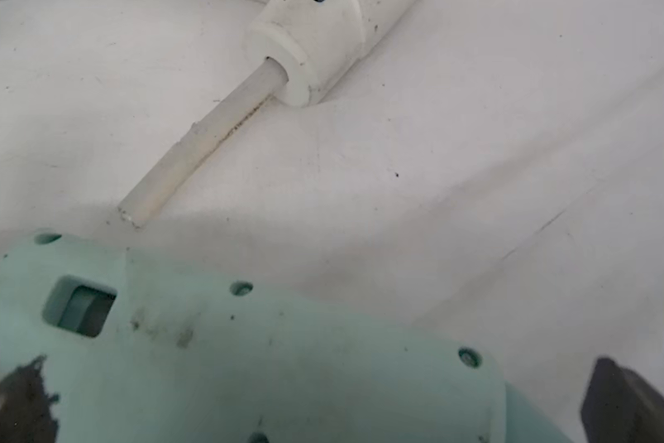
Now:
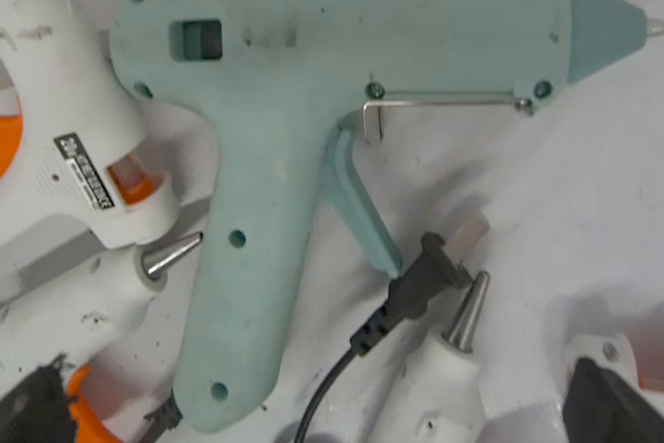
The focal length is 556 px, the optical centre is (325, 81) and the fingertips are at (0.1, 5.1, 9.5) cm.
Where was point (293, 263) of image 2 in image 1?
out of view
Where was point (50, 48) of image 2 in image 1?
out of view
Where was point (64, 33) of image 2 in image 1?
out of view
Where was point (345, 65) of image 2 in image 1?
[233, 395]
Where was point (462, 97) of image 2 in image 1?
out of view
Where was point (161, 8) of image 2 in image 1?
[62, 259]
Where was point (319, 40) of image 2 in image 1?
[215, 350]
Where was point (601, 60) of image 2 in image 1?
out of view
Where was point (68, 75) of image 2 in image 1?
out of view
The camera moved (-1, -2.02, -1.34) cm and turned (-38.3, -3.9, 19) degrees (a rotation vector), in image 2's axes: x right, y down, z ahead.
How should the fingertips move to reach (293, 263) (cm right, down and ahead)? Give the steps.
In image 1: out of view, so can't triangulate
Depth ≈ 18.0 cm
Right of the camera ≈ -1.0 cm
Down from the camera ≈ 5.5 cm
Offset = (right, down, depth) − fingertips = (-1.0, 5.5, 18.0) − (0.1, 5.1, 9.5) = (-1.1, 0.4, 8.5) cm
If I closed now, would that point be between the fingertips? no
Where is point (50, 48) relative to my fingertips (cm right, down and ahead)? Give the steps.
In image 1: out of view, so can't triangulate
Depth ≈ 17.7 cm
Right of the camera = (x − centre x) × depth / focal length = (50 − 325) × 17.7 / 556 = -8.8 cm
Down from the camera = (y − centre y) × depth / focal length = (48 − 81) × 17.7 / 556 = -1.1 cm
Offset = (right, down, depth) − fingertips = (-8.8, -1.1, 17.7) − (0.1, 5.1, 9.5) = (-8.9, -6.2, 8.2) cm
If I closed now, would that point be between the fingertips? no
